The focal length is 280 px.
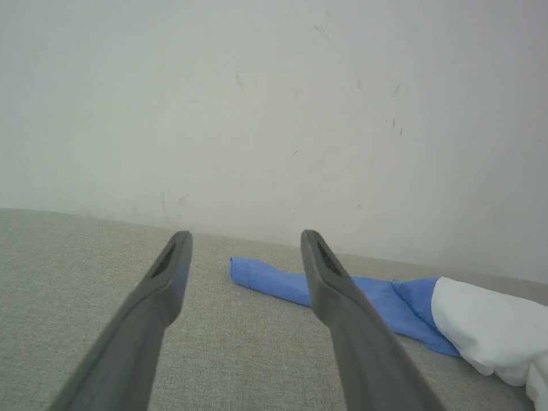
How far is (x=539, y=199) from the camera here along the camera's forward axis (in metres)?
0.598

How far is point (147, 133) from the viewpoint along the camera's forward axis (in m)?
0.495

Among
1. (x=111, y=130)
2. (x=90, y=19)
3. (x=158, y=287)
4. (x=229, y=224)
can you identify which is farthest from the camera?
(x=229, y=224)

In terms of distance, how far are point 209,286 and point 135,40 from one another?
1.342 feet

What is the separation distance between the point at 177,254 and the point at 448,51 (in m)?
0.564

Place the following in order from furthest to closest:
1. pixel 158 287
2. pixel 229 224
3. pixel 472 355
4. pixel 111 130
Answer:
pixel 229 224 > pixel 111 130 > pixel 472 355 > pixel 158 287

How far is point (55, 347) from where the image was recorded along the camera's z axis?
0.673 ft

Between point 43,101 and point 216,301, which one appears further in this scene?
point 43,101

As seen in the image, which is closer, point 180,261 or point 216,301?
point 180,261

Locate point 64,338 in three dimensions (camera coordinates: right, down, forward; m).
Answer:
(-0.170, 0.109, 0.214)

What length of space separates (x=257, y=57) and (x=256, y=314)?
39.1 centimetres

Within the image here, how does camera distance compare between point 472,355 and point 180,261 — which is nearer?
point 180,261

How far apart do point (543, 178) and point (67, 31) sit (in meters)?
0.927

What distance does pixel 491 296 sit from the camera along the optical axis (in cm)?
28.9

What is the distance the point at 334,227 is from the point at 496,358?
0.373m

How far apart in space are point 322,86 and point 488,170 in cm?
37.2

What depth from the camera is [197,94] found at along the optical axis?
0.471 m

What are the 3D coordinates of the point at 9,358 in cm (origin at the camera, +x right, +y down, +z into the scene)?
(-19.7, 11.5, 19.0)

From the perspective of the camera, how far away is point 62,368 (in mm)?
193

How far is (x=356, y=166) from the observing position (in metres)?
0.542

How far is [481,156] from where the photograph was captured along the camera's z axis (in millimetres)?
548

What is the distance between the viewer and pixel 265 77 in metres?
0.466

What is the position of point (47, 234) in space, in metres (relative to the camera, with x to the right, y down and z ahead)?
(-0.300, 0.039, 0.347)
